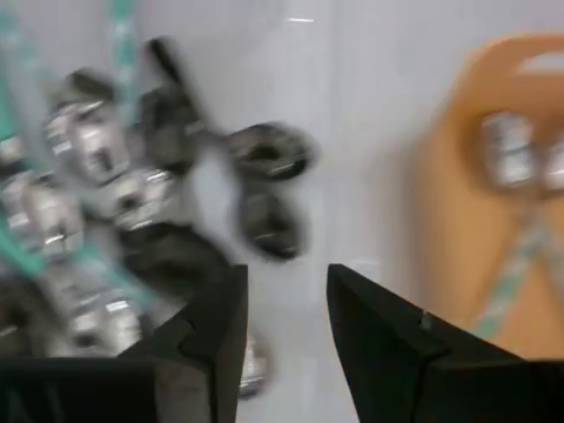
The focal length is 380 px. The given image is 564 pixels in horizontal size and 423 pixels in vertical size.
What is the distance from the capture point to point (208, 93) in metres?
0.257

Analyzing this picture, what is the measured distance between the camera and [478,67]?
192 mm

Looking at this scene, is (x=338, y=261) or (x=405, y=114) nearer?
(x=338, y=261)

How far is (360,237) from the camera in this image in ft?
0.808

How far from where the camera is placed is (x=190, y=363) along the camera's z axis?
53 mm

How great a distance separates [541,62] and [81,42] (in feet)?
0.932

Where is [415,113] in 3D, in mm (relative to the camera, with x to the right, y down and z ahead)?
(91, -67, 269)

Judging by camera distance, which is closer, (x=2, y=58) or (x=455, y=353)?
(x=455, y=353)

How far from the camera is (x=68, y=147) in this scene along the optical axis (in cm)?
23.6

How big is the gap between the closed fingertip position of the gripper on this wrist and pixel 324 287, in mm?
133

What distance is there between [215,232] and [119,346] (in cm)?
8.6

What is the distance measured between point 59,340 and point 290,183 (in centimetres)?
16.9

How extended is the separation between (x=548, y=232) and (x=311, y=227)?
144mm

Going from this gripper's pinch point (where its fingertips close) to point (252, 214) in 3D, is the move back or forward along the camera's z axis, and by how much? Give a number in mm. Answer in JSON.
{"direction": "forward", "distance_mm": 121}

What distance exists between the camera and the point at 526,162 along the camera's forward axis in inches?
9.77

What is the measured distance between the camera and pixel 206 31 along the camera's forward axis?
266 millimetres

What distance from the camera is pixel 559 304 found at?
9.53 inches

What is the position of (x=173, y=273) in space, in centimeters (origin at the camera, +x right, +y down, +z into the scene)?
(-6.3, 3.6, 21.5)

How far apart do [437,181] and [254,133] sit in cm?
11.5

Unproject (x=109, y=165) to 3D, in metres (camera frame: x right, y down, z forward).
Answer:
(-0.111, -0.030, 0.235)

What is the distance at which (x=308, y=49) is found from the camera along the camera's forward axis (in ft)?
0.890

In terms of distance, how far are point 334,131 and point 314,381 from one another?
15.9 cm

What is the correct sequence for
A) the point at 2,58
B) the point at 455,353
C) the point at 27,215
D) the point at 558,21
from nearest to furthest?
the point at 455,353 < the point at 27,215 < the point at 2,58 < the point at 558,21

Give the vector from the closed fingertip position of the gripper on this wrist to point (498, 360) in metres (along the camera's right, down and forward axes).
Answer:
(0.031, 0.003, -0.051)

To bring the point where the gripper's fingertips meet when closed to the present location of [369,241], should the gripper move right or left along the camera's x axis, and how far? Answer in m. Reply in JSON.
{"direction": "right", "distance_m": 0.054}

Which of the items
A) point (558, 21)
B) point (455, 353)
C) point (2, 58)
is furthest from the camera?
point (558, 21)

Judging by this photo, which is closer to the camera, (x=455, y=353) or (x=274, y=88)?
(x=455, y=353)
